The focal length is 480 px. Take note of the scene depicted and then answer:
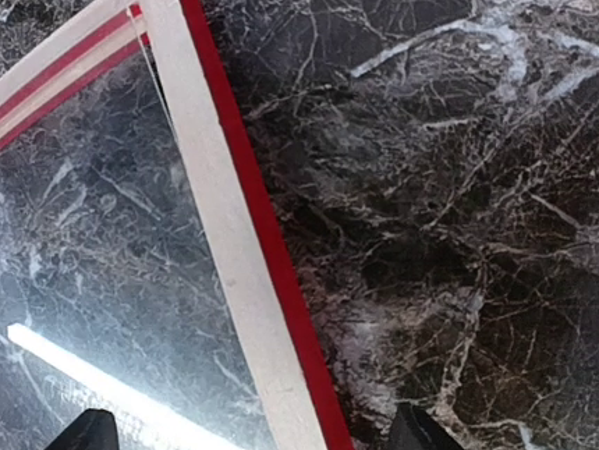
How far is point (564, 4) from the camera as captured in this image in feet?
0.412

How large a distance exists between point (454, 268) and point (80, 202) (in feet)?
0.483

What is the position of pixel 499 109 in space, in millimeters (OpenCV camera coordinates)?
(61, -34, 133)

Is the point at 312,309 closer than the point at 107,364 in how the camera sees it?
Yes

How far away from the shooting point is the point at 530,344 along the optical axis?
12.7 centimetres

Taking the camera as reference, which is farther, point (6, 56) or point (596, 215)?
point (6, 56)

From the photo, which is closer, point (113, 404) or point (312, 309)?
point (312, 309)

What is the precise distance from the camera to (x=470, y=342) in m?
0.134

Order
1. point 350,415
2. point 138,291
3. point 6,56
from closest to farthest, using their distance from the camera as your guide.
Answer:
point 350,415
point 138,291
point 6,56

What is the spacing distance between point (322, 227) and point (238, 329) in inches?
1.61

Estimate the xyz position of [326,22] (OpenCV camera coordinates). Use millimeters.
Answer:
(10, -68, 152)

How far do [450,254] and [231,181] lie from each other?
68 millimetres

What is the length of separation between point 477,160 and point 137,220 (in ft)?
0.401

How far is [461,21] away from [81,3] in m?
0.170

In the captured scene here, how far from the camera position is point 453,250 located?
0.448 feet

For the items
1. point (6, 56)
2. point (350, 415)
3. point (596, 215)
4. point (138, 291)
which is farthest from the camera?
point (6, 56)

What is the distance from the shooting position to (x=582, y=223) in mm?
124

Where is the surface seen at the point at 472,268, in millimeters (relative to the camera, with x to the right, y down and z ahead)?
(51, 13, 134)

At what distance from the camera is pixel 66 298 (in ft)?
0.608

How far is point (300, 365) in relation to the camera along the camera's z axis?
0.129 metres

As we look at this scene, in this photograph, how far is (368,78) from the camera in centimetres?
14.7

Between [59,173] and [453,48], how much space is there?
0.166m

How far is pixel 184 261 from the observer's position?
0.545ft
